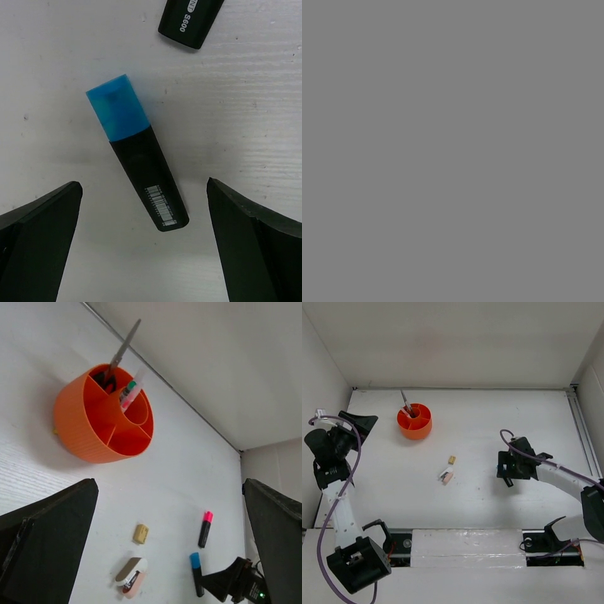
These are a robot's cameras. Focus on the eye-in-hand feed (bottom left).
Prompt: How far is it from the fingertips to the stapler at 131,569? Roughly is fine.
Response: 0.34m

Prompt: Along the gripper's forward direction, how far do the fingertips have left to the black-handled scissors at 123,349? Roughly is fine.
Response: 0.27m

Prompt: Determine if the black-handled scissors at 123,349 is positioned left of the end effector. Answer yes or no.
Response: Yes

